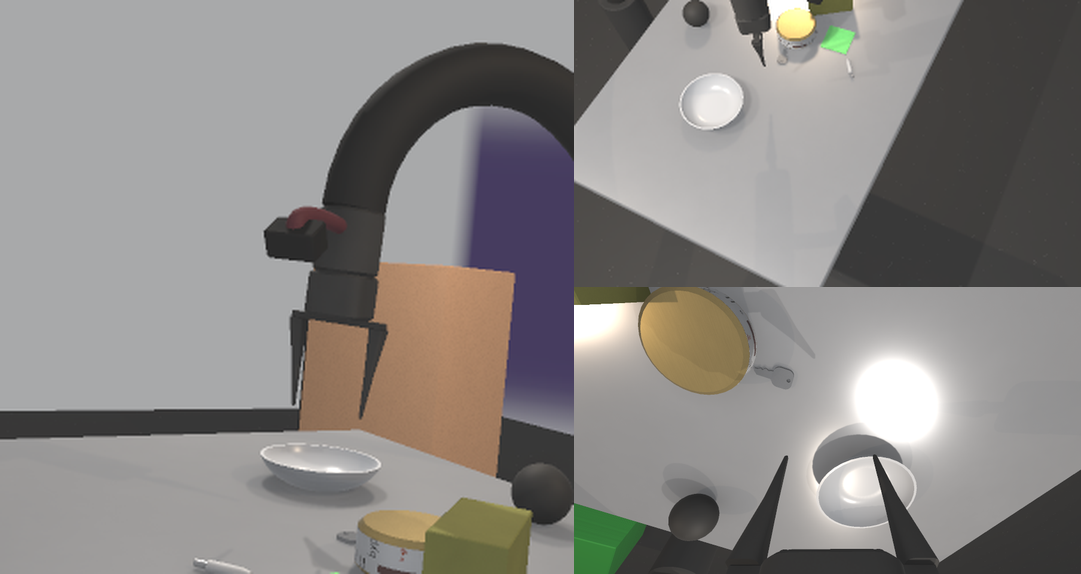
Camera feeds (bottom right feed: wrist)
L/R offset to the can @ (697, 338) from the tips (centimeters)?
10 cm to the left

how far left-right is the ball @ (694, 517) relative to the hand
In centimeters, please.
16 cm to the left

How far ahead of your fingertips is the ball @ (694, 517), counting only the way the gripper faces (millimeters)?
Approximately 43 mm

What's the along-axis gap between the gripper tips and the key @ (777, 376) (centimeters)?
Approximately 9 cm

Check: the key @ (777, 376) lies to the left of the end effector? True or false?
True

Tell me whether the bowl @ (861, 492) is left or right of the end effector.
Right

